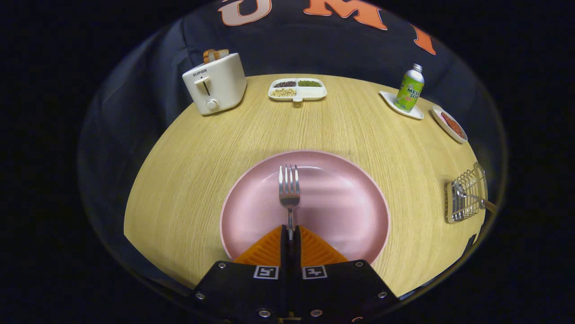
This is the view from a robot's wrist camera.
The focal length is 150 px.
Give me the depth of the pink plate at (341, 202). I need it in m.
About 0.18 m.
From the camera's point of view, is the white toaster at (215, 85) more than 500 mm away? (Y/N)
N
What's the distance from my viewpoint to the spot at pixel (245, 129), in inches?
It's 11 in away.
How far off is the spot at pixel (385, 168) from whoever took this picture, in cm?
Roughly 22 cm.
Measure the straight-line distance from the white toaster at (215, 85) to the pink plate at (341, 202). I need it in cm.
They're about 37 cm apart.
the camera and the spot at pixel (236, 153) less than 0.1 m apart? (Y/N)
N
